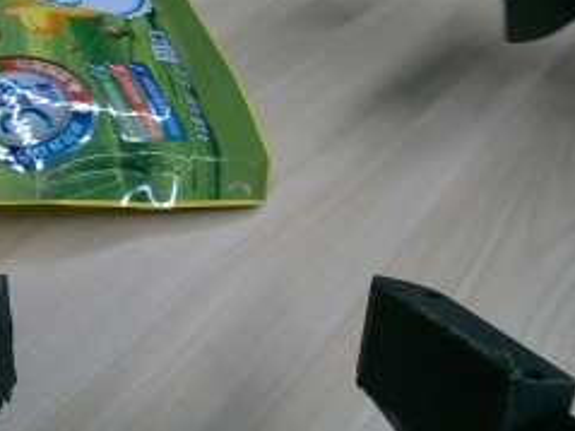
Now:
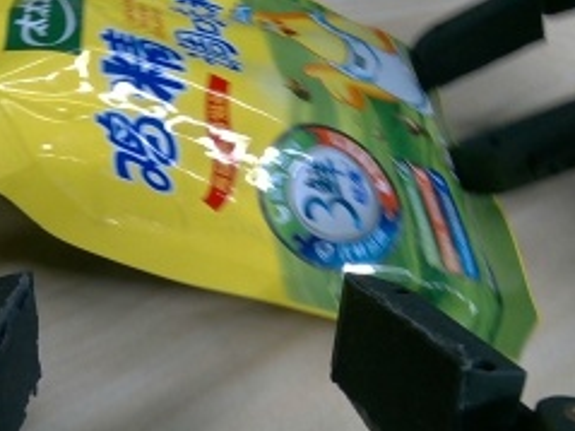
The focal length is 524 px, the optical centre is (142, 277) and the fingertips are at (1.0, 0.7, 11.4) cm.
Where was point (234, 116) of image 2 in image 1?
out of view
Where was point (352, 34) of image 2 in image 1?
out of view
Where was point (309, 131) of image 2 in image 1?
out of view
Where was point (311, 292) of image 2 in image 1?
[9, 190]
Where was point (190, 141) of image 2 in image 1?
out of view
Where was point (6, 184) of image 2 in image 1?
out of view
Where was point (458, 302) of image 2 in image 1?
[167, 163]
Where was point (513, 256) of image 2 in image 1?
[238, 99]
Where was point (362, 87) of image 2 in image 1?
[63, 12]
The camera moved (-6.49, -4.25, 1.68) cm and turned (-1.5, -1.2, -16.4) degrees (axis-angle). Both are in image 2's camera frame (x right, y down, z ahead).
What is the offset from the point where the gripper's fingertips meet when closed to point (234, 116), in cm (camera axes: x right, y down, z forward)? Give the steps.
In image 1: out of view, so can't triangulate
Estimated depth ≈ 13.7 cm
Right of the camera = (x - centre x) * depth / focal length = (234 - 142) * 13.7 / 524 = 2.4 cm
Down from the camera = (y - centre y) * depth / focal length = (116 - 277) * 13.7 / 524 = -4.2 cm
From the fingertips = (right, down, depth) - fingertips = (2.4, -4.2, 13.7) - (1.0, 0.7, 11.4) = (1.4, -4.9, 2.3) cm
If I closed now, would that point be between the fingertips? no
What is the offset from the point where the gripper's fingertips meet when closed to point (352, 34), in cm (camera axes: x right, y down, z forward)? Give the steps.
In image 1: out of view, so can't triangulate
Estimated depth ≈ 18.6 cm
Right of the camera = (x - centre x) * depth / focal length = (352 - 142) * 18.6 / 524 = 7.5 cm
Down from the camera = (y - centre y) * depth / focal length = (34 - 277) * 18.6 / 524 = -8.6 cm
From the fingertips = (right, down, depth) - fingertips = (7.5, -8.6, 18.6) - (1.0, 0.7, 11.4) = (6.5, -9.3, 7.2) cm
If I closed now, would that point be between the fingertips? no
